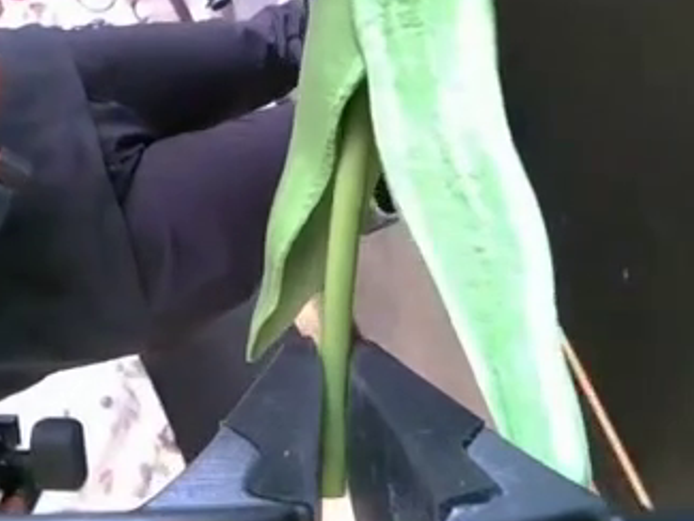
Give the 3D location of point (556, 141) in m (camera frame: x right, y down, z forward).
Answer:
(0.076, -0.044, 0.263)

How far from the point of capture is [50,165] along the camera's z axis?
1.997ft

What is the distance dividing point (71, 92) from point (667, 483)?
23.39 inches

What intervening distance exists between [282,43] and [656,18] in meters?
0.740

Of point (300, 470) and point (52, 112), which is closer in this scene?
point (300, 470)

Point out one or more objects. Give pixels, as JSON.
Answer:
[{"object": "leafy stem", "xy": [336, 231]}]

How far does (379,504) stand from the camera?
82mm

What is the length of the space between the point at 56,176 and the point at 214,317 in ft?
0.662

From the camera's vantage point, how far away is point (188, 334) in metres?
0.679

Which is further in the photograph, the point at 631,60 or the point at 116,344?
the point at 116,344

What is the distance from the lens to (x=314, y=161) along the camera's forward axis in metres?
0.098

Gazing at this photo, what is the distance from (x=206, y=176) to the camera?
65.1 cm

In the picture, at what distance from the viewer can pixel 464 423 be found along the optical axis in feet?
0.254

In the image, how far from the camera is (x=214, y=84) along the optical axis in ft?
2.652

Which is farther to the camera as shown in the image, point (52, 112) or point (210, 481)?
point (52, 112)

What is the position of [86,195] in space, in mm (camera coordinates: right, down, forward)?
(-240, -60, 617)

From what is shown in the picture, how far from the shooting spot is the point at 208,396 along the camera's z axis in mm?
1859

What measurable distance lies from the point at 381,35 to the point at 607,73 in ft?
0.575
